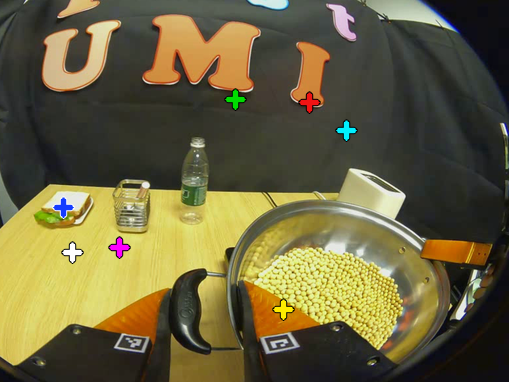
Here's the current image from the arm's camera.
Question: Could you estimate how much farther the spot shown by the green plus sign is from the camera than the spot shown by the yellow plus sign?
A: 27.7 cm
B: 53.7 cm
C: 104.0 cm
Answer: B

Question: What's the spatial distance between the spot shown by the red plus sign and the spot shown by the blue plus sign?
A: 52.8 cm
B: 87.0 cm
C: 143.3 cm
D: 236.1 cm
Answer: B

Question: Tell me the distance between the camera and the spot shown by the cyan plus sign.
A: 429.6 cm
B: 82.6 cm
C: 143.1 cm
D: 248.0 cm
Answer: B

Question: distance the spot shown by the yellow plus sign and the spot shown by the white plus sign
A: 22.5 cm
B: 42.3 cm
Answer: B

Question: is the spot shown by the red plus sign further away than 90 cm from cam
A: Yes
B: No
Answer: B

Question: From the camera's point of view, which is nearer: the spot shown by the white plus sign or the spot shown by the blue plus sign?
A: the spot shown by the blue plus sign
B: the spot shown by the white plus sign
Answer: B

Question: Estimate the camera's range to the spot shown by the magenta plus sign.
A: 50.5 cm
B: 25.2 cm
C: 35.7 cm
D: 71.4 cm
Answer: C

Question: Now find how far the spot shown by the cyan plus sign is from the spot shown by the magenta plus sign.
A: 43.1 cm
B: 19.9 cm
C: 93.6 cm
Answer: C

